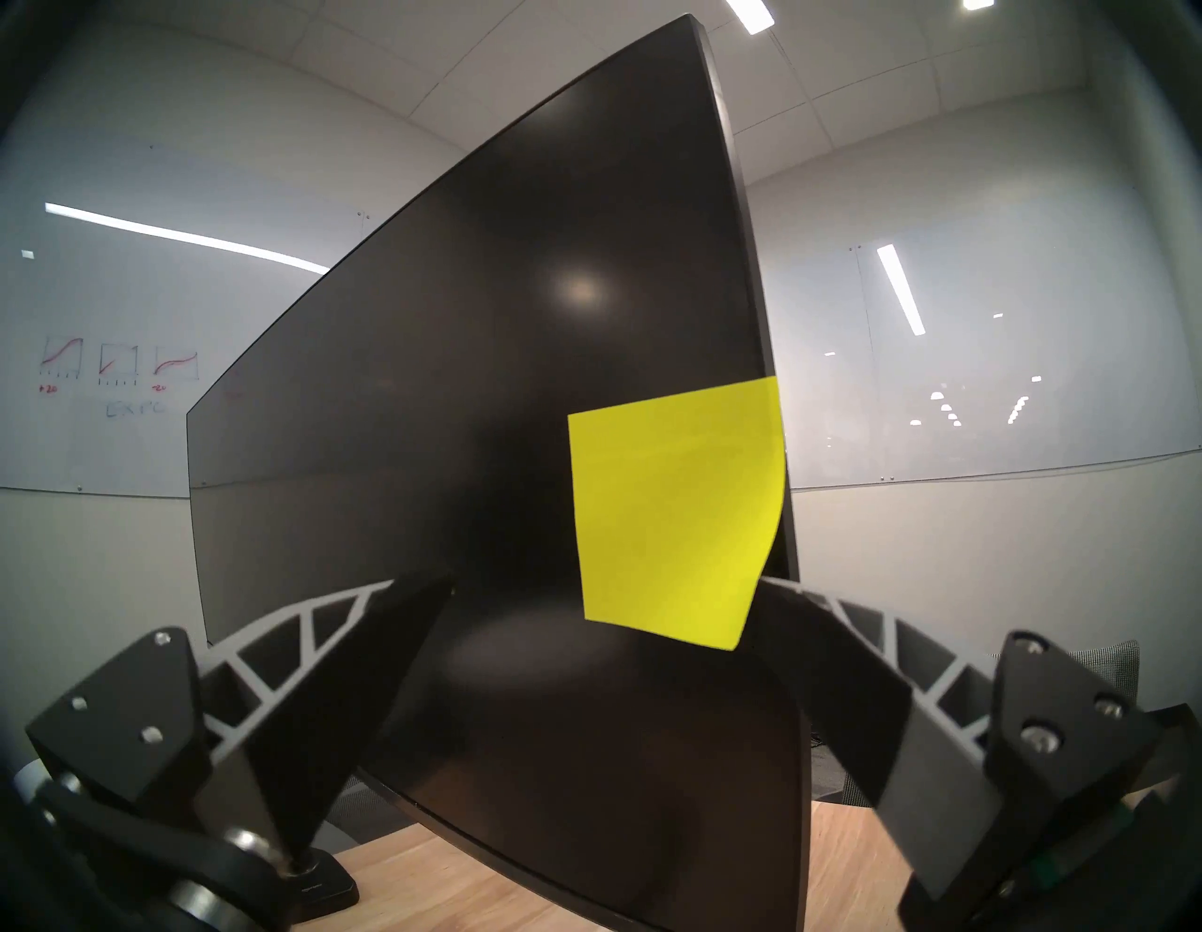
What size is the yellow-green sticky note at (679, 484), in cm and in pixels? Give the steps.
Actual span: about 7.6 cm
Opposite edges: (673, 395), (691, 643)
Span in the image = sqrt((691 - 673)^2 + (643 - 395)^2) = 249 px
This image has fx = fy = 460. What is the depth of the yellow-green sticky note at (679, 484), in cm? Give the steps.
Distance from the camera = focal length * actual span / span in the image = 460 * 7.6 / 249 = 14.0 cm
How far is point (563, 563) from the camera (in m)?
0.17
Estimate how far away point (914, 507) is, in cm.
198.3
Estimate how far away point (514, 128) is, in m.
0.18
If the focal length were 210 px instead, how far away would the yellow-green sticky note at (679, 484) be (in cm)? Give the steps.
Distance from the camera = focal length * actual span / span in the image = 210 * 7.6 / 249 = 6.4 cm
